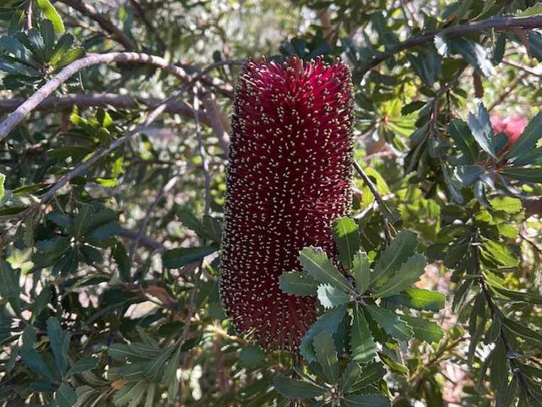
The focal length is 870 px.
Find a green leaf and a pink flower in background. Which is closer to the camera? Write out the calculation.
Green leaf: pixel (362, 337), depth ≈ 47.1 cm
Pink flower in background: pixel (509, 127), depth ≈ 73.2 cm
Compare the depths: 47.1 < 73.2
Answer: green leaf
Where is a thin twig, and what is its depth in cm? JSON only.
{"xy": [202, 155], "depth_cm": 65.6}
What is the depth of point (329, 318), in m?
0.47
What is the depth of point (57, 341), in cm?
55.5
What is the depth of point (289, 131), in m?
0.52
